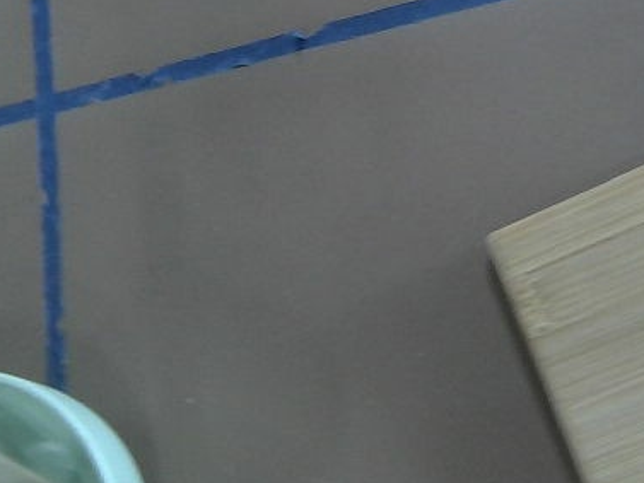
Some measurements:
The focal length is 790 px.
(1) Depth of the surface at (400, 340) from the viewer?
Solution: 31.6cm
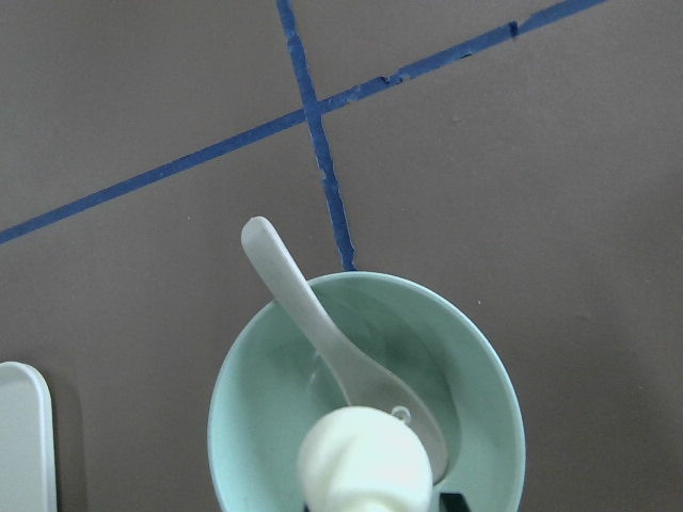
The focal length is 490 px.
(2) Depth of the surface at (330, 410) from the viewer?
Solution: 25.4cm
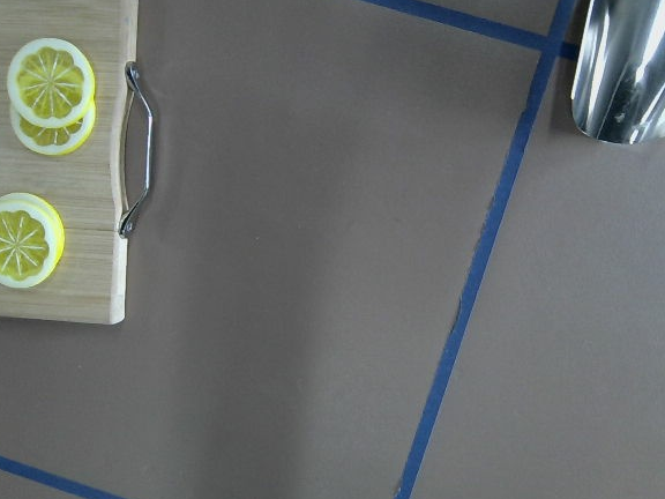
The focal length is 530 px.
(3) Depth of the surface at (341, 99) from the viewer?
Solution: 36.4cm
